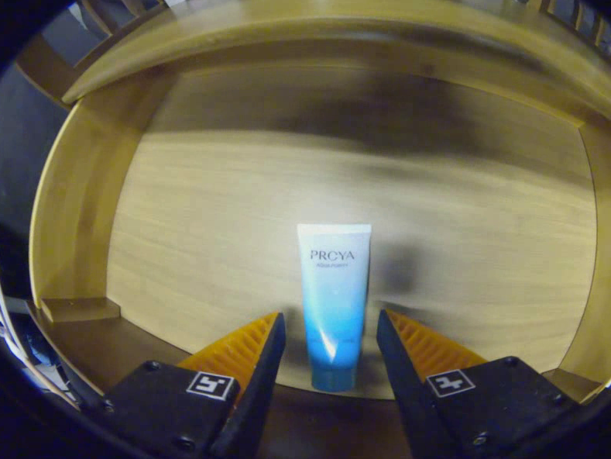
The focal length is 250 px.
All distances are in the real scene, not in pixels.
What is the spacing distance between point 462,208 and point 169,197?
0.798ft

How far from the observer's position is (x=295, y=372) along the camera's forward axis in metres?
0.159

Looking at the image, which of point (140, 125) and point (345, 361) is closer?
point (345, 361)

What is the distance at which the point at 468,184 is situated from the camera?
156mm

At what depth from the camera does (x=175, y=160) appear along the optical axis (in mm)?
207

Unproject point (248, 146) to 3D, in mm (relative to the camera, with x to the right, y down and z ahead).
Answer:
(-50, -79, 195)

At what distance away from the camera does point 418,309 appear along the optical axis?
15.2cm

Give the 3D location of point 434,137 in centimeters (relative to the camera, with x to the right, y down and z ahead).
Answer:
(10.2, -8.4, 16.7)

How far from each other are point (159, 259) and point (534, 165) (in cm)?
35.2

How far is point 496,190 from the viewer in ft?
0.494

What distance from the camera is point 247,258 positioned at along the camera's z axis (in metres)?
0.179

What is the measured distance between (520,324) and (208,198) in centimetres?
28.6

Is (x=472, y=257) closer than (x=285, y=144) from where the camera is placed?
Yes

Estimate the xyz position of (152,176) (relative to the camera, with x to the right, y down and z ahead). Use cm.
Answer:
(-15.4, -5.7, 20.9)

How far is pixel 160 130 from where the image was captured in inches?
8.65

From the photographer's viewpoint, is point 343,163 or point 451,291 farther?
point 343,163

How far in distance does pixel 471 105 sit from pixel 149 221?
325 millimetres

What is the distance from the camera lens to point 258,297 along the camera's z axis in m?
0.172

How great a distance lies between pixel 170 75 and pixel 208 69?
5.9cm

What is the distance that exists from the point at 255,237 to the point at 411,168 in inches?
5.06

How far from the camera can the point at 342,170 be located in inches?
6.95
